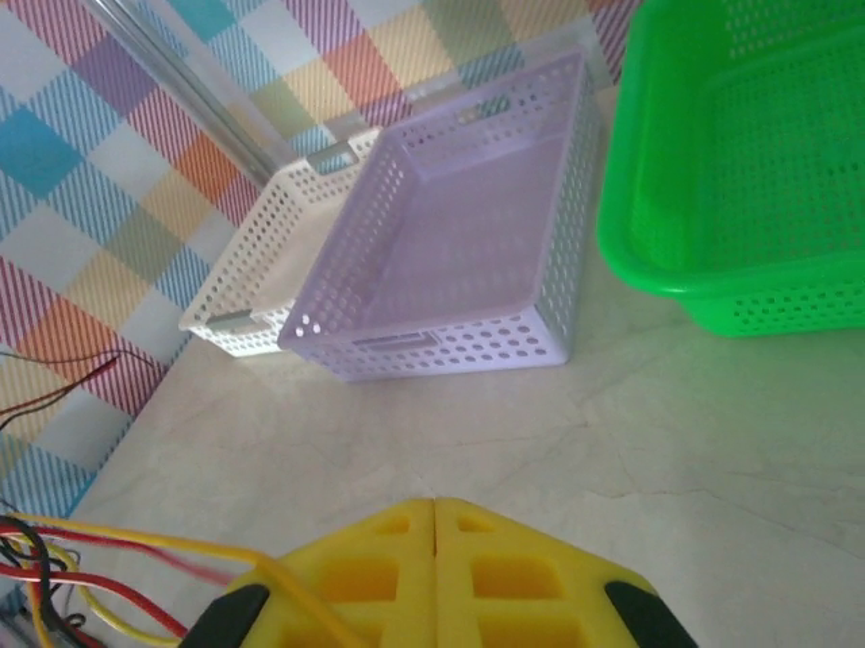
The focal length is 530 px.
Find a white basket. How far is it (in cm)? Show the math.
Pixel: (275, 269)
Edges: (223, 349), (325, 150)
Apparent span = √((325 − 223)² + (349 − 150)²) = 224 px
Real span ≈ 30.2 cm
Depth = focal length × real span / apparent span = 530 × 30.2 / 224 = 71.5 cm
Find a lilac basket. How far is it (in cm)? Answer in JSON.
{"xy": [446, 273], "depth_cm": 54.2}
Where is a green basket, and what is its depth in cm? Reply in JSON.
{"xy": [734, 205], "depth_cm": 39.6}
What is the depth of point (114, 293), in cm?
75.4
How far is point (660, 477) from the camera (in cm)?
31.2
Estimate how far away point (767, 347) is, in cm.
32.4
